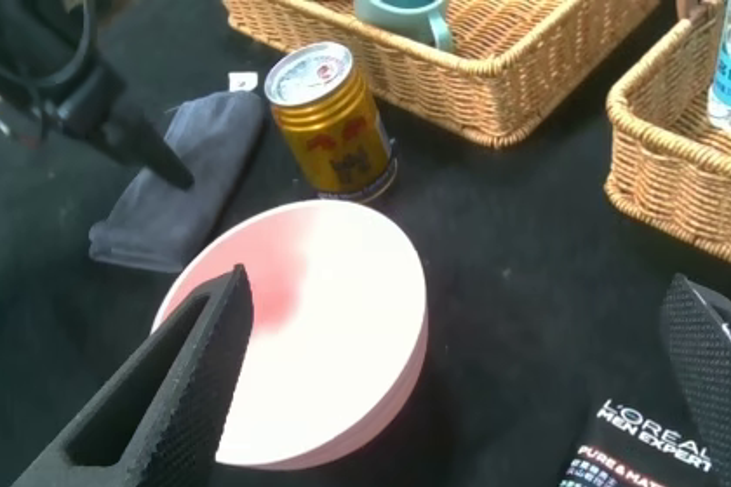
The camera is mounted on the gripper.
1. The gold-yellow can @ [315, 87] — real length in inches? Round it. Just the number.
4
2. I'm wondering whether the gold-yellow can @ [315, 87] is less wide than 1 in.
No.
